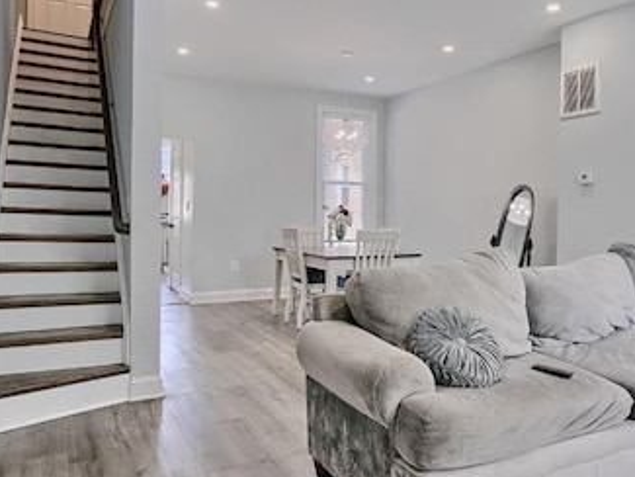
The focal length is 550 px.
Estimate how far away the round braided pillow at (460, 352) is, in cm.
203.6
